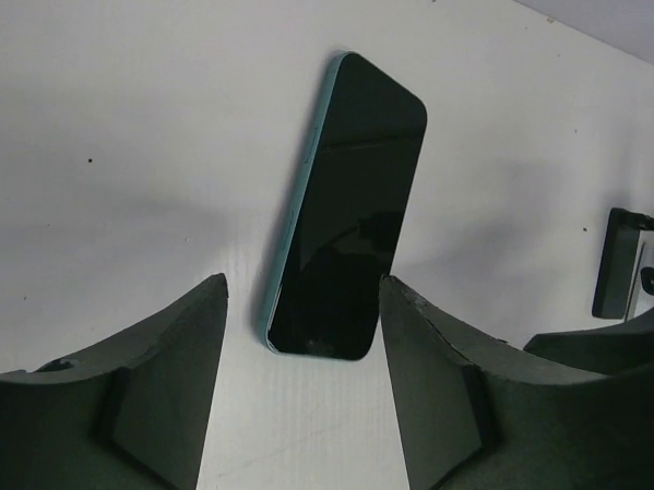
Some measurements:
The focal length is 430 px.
The camera sees the phone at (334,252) at a depth of 21.3 centimeters.
To reach the phone, the hand has to go right.
